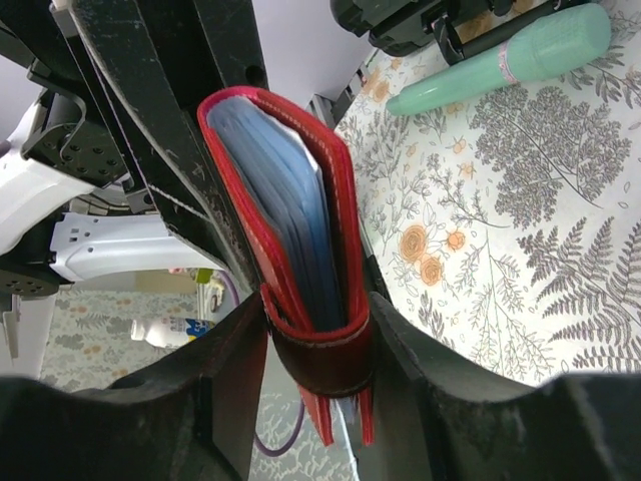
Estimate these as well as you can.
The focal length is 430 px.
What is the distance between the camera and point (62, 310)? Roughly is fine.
From the lens, point (62, 310) is about 215 centimeters away.

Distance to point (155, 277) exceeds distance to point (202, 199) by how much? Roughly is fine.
The range offset of point (155, 277) beyond point (202, 199) is 234 centimeters.

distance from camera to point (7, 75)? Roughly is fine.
The range from the camera to point (7, 75) is 57 centimeters.

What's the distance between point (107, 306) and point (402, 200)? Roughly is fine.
The distance of point (107, 306) from point (402, 200) is about 218 centimeters.

